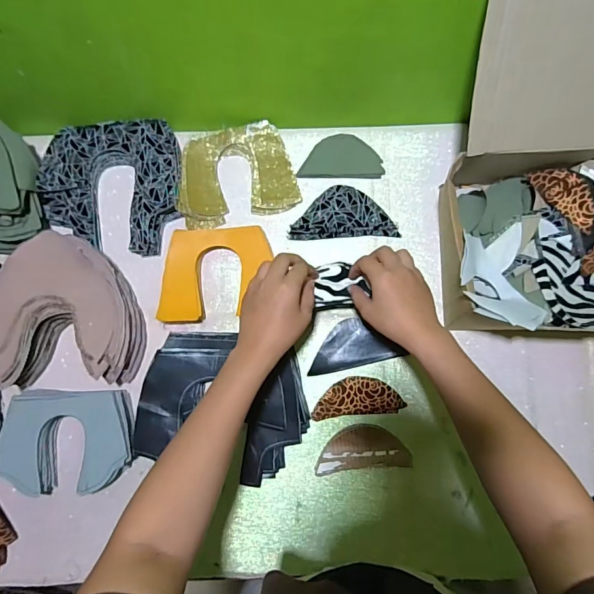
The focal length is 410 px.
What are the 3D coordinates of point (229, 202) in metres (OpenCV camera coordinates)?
(-0.092, -0.129, 0.605)

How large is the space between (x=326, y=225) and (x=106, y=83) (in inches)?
12.80

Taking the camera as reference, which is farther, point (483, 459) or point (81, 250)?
point (81, 250)

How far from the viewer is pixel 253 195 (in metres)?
0.593

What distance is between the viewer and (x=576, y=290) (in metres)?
0.481

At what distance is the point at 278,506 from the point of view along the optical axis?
1.633ft

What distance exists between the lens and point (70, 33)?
1.612 feet

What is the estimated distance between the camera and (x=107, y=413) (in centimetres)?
50.9

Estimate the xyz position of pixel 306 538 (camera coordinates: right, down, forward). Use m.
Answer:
(0.014, 0.297, 0.482)

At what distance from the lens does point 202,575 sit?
1.558 feet

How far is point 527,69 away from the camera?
0.430m

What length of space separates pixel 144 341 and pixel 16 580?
0.321 m

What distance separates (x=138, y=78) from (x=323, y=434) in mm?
504

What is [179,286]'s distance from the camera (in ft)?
1.833

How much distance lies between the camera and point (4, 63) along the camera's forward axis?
20.98 inches

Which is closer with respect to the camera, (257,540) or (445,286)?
(257,540)

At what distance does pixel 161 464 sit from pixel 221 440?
53 mm

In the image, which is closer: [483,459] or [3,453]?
[483,459]

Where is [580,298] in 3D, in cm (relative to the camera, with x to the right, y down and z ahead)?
(34.4, 0.4, 47.3)

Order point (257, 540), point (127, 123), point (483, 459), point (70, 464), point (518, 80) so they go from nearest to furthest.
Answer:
point (483, 459), point (518, 80), point (257, 540), point (70, 464), point (127, 123)

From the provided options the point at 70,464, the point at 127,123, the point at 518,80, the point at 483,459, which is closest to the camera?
the point at 483,459

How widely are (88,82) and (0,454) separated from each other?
468 millimetres

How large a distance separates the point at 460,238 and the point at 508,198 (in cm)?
15.5
